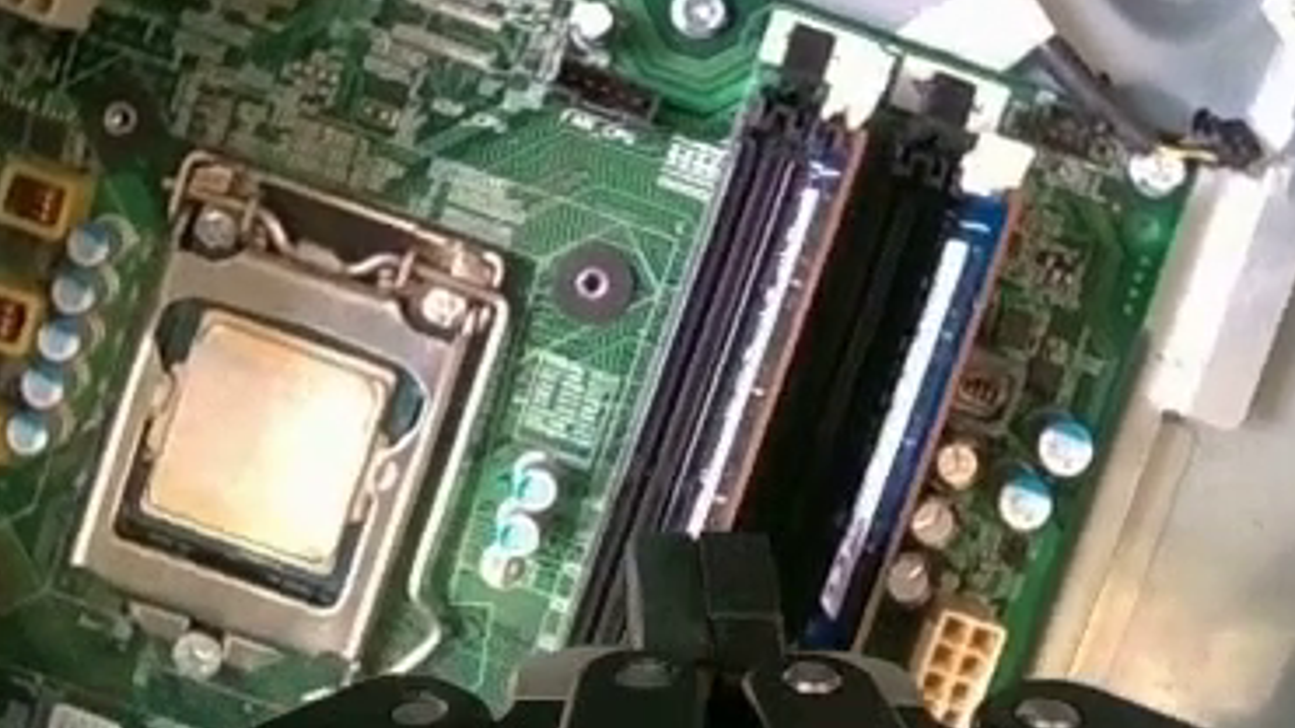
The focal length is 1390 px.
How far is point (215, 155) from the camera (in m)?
0.20
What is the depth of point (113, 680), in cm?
21.1
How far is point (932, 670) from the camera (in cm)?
19.7
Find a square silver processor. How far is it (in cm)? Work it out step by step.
Pixel: (320, 344)
Edge pixels: (227, 634), (358, 206)
Size in the image = √((358 - 227)² + (634 - 206)²) = 448 px
Real size ≈ 6.7 cm
Distance from the camera = focal length × real size / size in the image = 1390 × 6.7 / 448 = 20.8 cm
